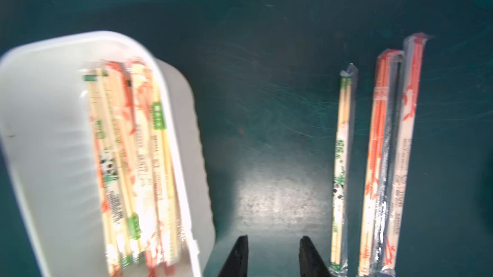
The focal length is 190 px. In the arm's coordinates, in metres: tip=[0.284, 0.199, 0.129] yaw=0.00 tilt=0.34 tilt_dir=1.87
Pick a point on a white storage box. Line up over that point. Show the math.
White storage box: pixel (45, 137)
Spot straight below the gripper: (280, 179)
Gap right in the image ~ -0.237 m
Gap up in the image ~ 0.041 m
Image right, in the arm's axes = (cos(yaw), sin(yaw)) = (cos(0.00), sin(0.00)) = (1.000, 0.000)
Image up, in the arm's axes = (-sin(yaw), cos(yaw)) = (0.000, 1.000)
Move = gap right * image right + gap up * image up = -0.237 * (1.000, 0.000) + 0.041 * (0.000, 1.000) = (-0.237, 0.041) m
Target = tip + move = (0.284, 0.199) + (-0.237, 0.041) = (0.047, 0.240) m
Distance to move = sqrt((-0.237)**2 + 0.041**2) = 0.241 m
Lined up before the move (within 0.02 m)? 0.241 >= 0.02, so no
